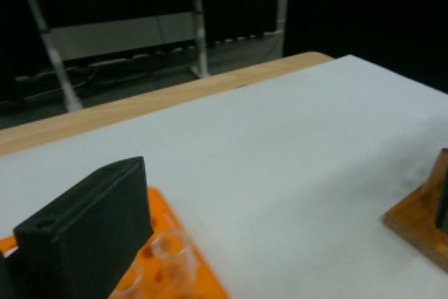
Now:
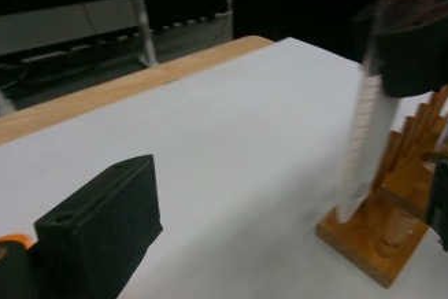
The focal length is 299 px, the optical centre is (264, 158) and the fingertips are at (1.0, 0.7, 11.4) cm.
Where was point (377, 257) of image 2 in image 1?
[443, 245]
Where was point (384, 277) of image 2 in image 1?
out of view
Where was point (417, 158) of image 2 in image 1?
out of view
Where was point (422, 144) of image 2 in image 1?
out of view
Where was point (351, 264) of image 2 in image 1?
[416, 250]
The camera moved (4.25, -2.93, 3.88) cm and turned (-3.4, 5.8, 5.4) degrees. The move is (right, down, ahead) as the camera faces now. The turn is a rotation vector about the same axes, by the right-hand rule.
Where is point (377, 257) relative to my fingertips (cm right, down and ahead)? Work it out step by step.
Same point in image 1: (443, 245)
Lens distortion: small
With the camera's turn undone = (443, 245) rotated by (3.4, -5.8, -5.4) degrees = (408, 207)
Disparity in y = 207 − 257 = -50 px
Pixels from centre = 207 − 158 = 49 px
Depth = (focal length × move down − pixels from centre × move ahead) / disparity = (299 × (-2.93) − 49 × 3.88) / (-50) = (-876.07 − 190.12) / (-50) = -1066.19 / (-50) = 21.3 cm
Right of the camera = (x − centre x) × depth / focal length = (377 − 264) × 21.3 / 299 = 8.0 cm
Down from the camera = (y − centre y) × depth / focal length = (257 − 158) × 21.3 / 299 = 7.1 cm
Offset = (right, down, depth) − fingertips = (8.0, 7.1, 21.3) − (1.0, 0.7, 11.4) = (7.0, 6.4, 9.9) cm
Between the fingers? no
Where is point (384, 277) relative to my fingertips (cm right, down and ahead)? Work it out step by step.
Same point in image 1: out of view, so can't triangulate
Depth by eye ≈ 21.2 cm
Right of the camera = (x − centre x) × depth / focal length = (384 − 264) × 21.2 / 299 = 8.5 cm
Down from the camera = (y − centre y) × depth / focal length = (277 − 158) × 21.2 / 299 = 8.4 cm
Offset = (right, down, depth) − fingertips = (8.5, 8.4, 21.2) − (1.0, 0.7, 11.4) = (7.5, 7.7, 9.8) cm
Between the fingers? no
